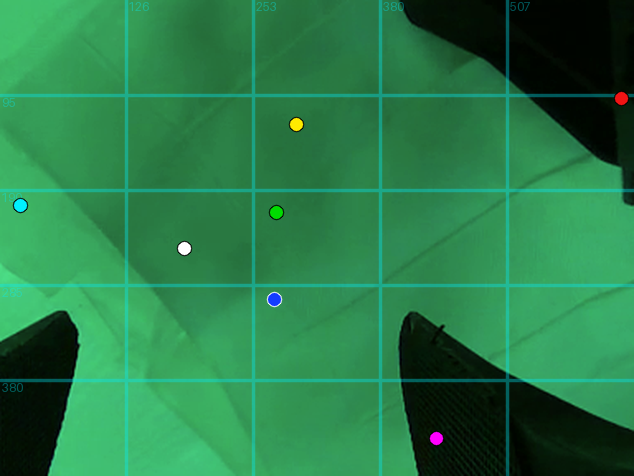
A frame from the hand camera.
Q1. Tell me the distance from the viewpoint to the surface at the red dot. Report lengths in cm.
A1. 12.9

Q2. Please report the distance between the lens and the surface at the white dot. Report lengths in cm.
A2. 23.7

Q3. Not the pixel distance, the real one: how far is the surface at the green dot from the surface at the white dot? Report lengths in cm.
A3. 3.7

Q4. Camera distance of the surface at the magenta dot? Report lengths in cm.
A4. 11.6

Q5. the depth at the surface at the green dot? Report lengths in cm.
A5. 23.9

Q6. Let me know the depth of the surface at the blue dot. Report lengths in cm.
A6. 25.0

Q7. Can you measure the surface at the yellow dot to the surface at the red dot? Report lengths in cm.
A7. 12.3

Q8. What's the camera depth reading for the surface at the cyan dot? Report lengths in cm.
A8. 22.1

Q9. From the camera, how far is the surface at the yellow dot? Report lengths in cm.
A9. 23.2

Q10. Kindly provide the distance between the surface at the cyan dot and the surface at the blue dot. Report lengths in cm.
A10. 9.9

